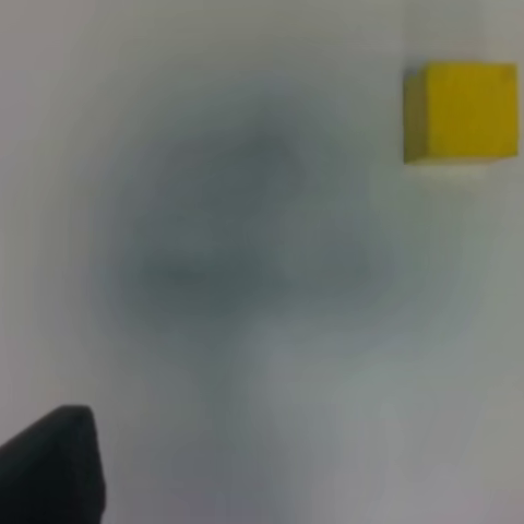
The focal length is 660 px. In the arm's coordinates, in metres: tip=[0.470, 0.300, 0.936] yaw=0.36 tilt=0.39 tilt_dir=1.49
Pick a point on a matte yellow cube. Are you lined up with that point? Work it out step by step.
Matte yellow cube: at (460, 104)
Where the gripper would land: (284, 312)
Gap right in the picture ≈ 0.071 m
Gap up in the picture ≈ 0.090 m
Picture right, in the arm's axes = (cos(yaw), sin(yaw)) = (cos(0.36), sin(0.36)) = (0.936, 0.352)
Picture up, in the arm's axes = (-sin(yaw), cos(yaw)) = (-0.352, 0.936)
Move = gap right × picture right + gap up × picture up = 0.071 × (0.936, 0.352) + 0.090 × (-0.352, 0.936) = (0.035, 0.109) m
Target = tip + move = (0.470, 0.300) + (0.035, 0.109) = (0.505, 0.409) m
Length of the move = √(0.035² + 0.109²) = 0.114 m
Lined up (within 0.02 m)? 0.114 ≥ 0.02, so no
